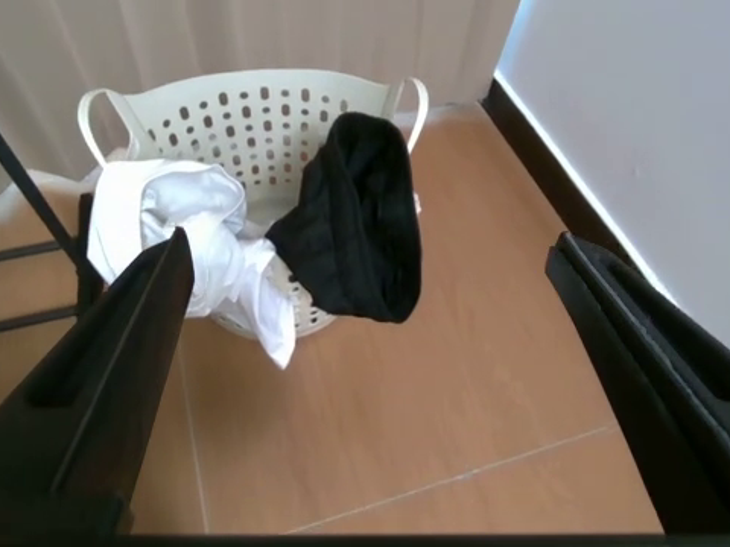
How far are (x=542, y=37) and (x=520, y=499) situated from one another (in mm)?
913

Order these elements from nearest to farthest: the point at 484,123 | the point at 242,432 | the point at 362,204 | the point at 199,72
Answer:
the point at 362,204
the point at 242,432
the point at 199,72
the point at 484,123

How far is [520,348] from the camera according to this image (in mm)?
937

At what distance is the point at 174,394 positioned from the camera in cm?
82.7

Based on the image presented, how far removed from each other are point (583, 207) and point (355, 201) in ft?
2.19

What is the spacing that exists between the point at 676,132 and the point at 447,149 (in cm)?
52.1

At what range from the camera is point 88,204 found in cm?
101.2

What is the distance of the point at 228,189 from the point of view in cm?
65.7

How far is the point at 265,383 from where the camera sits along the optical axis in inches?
33.63

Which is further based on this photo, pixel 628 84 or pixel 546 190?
pixel 546 190

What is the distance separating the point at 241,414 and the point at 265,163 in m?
0.47

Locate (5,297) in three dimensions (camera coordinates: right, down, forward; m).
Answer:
(-0.688, 0.045, 0.902)

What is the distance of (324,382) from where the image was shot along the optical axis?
0.86 metres

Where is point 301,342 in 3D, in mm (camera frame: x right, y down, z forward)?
(-116, 126, 902)

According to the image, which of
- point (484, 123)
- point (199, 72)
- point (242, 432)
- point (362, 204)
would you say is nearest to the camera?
point (362, 204)

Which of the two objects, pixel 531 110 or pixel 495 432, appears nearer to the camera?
pixel 495 432

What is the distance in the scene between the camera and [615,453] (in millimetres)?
850

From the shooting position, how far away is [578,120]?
40.14 inches

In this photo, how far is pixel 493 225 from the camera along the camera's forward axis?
110.0 centimetres

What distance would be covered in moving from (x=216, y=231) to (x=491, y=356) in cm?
56.2

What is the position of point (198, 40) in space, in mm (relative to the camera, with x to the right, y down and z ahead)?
(-312, -437, 908)

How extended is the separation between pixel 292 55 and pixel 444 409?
741 mm
